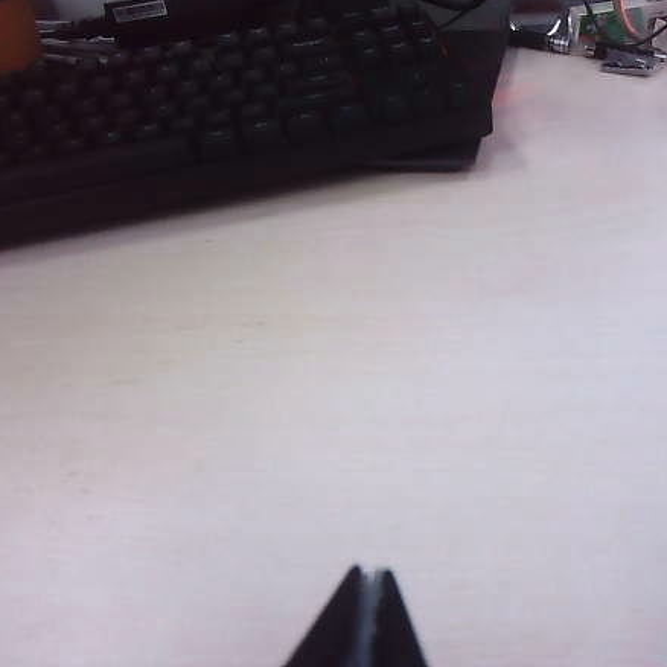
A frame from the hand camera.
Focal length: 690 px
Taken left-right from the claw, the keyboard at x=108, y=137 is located 6.5 inches left.
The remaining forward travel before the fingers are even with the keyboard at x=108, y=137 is 11.5 inches.
